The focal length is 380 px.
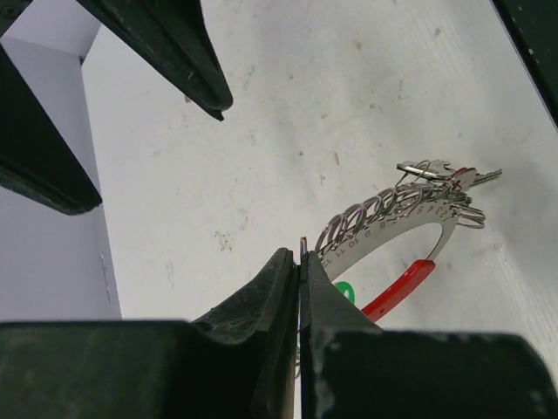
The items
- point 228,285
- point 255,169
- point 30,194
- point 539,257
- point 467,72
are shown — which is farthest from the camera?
point 228,285

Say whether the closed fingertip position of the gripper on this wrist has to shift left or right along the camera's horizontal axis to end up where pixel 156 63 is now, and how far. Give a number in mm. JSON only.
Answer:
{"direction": "left", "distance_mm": 43}

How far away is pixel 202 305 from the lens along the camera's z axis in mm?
499

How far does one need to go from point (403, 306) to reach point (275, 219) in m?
0.16

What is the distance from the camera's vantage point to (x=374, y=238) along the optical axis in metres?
0.17

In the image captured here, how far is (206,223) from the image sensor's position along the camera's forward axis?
1.609 feet

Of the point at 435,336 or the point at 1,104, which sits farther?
the point at 1,104

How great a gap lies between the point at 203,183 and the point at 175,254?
122mm

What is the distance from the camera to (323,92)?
0.34 meters

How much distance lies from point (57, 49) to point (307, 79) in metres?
0.75

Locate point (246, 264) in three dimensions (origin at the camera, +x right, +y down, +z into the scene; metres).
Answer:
(-0.036, 0.062, 0.430)

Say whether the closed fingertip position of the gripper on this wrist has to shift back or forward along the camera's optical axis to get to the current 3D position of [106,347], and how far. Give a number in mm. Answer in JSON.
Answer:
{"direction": "back", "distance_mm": 116}

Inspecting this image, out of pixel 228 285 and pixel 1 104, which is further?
pixel 228 285

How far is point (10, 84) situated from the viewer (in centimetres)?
15.1

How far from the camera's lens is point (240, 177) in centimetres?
43.8

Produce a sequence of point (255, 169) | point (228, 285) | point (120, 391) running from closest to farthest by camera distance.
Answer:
point (120, 391) < point (255, 169) < point (228, 285)

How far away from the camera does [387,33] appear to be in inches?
11.60

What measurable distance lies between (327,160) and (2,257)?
0.60m

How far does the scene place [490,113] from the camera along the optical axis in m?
0.24

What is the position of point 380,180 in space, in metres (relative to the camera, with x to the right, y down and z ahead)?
(0.082, -0.024, 0.300)

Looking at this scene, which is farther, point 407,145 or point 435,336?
point 407,145

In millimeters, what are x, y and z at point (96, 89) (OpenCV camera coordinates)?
(-360, -237, 779)

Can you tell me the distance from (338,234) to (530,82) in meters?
0.17

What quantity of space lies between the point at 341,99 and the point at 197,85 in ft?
0.76

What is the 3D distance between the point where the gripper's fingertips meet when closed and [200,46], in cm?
8.2

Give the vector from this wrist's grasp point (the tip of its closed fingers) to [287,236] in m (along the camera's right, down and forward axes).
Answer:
(0.001, 0.008, 0.232)

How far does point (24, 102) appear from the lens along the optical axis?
0.15m
